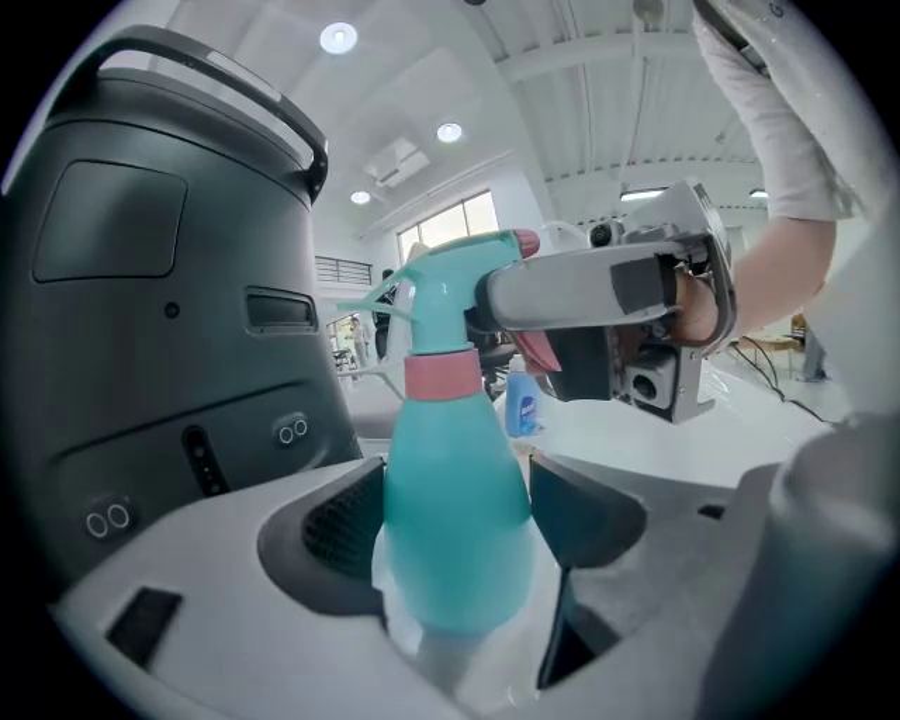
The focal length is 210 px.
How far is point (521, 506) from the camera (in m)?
0.094
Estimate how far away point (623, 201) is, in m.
2.428
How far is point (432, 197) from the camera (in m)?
4.830
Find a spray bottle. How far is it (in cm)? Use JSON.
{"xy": [456, 519], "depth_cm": 8.3}
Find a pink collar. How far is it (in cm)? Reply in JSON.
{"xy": [446, 376], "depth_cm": 9.6}
